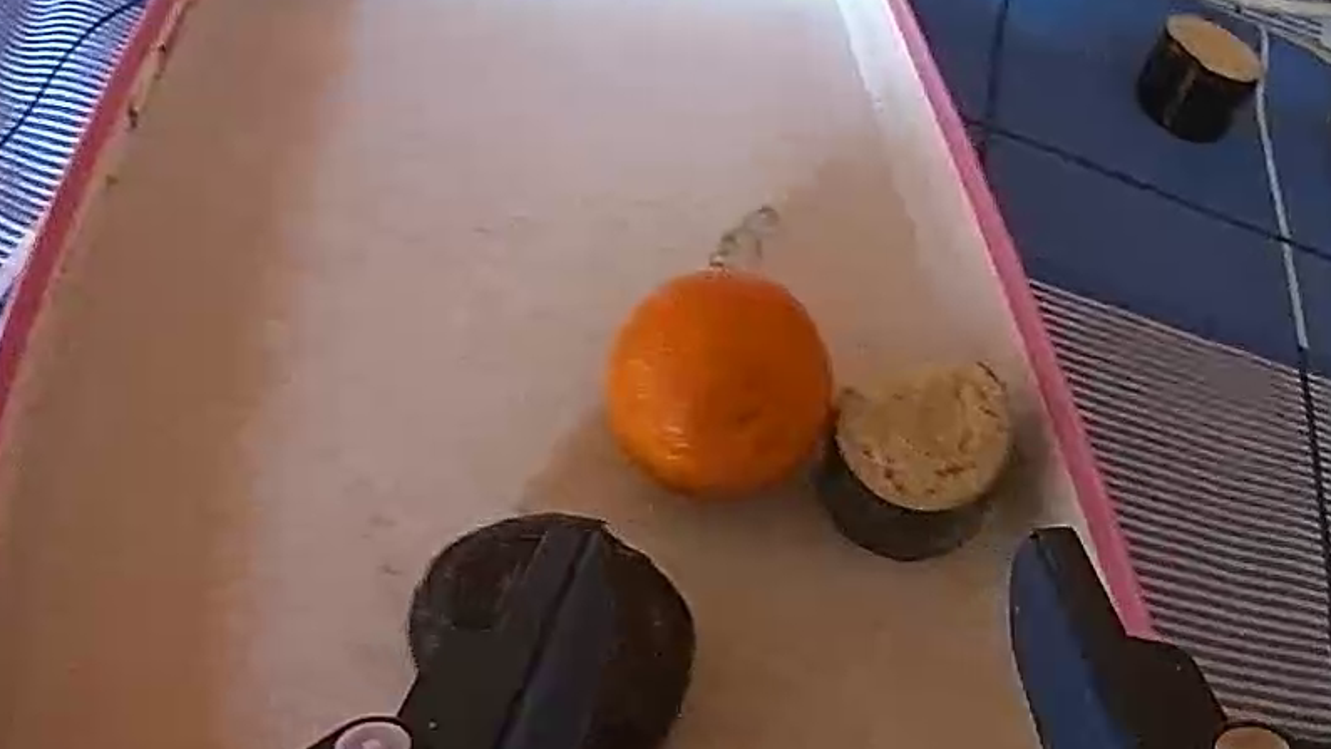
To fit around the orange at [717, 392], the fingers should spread 1.5 inches.
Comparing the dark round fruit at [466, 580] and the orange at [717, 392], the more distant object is the orange.
